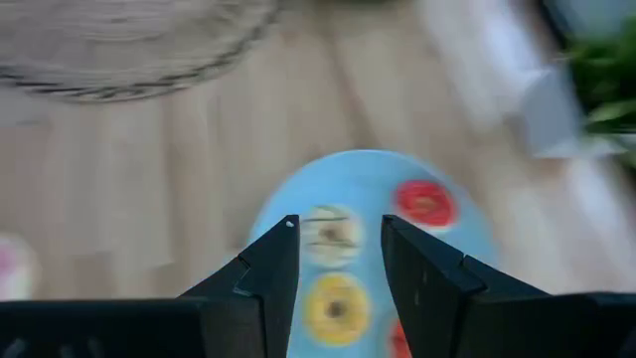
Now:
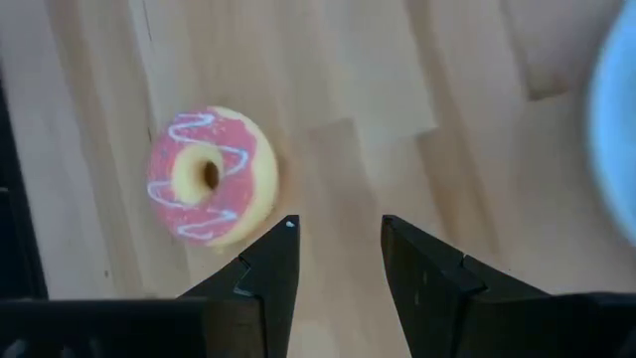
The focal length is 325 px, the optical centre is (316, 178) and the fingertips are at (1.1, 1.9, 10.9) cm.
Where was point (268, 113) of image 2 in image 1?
[43, 241]
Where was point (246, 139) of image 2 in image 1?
[8, 262]
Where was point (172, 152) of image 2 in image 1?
out of view
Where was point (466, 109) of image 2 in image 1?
[192, 251]
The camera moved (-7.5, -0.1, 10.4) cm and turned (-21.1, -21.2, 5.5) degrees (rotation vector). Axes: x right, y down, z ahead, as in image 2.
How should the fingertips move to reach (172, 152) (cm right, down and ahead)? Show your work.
Match in image 1: out of view, so can't triangulate
Estimated depth ≈ 18.6 cm
Right of the camera = (x − centre x) × depth / focal length = (172 − 316) × 18.6 / 325 = -8.2 cm
Down from the camera = (y − centre y) × depth / focal length = (152 − 178) × 18.6 / 325 = -1.5 cm
Offset = (right, down, depth) − fingertips = (-8.2, -1.5, 18.6) − (1.1, 1.9, 10.9) = (-9.3, -3.4, 7.7) cm
Between the fingers? no
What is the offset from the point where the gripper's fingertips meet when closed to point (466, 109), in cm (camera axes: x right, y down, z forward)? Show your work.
Match in image 1: (192, 251)
Lens distortion: small
With the camera's turn undone = (192, 251) rotated by (21.1, 21.2, -5.5) degrees = (321, 133)
Shift in x = 321 − 466 = -145 px
Pixels from centre = 321 − 316 = 5 px
Depth = (focal length × move right − pixels from centre × move ahead) / shift = (325 × (-7.5) − 5 × 10.4) / (-145) = (-2437.5 − 52) / (-145) = -2489.5 / (-145) = 17.2 cm
Right of the camera = (x − centre x) × depth / focal length = (466 − 316) × 17.2 / 325 = 7.9 cm
Down from the camera = (y − centre y) × depth / focal length = (109 − 178) × 17.2 / 325 = -3.7 cm
Offset = (right, down, depth) − fingertips = (7.9, -3.7, 17.2) − (1.1, 1.9, 10.9) = (6.8, -5.6, 6.3) cm
Between the fingers? no
